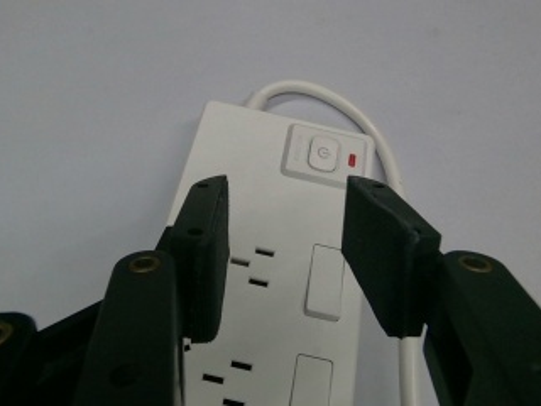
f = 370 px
3D dist the spot at (337, 256) to the spot at (531, 175): 14.1 cm
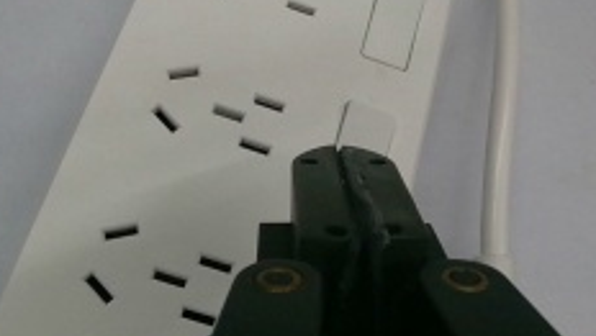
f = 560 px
3D dist the spot at (391, 196) to the spot at (504, 75): 9.8 cm
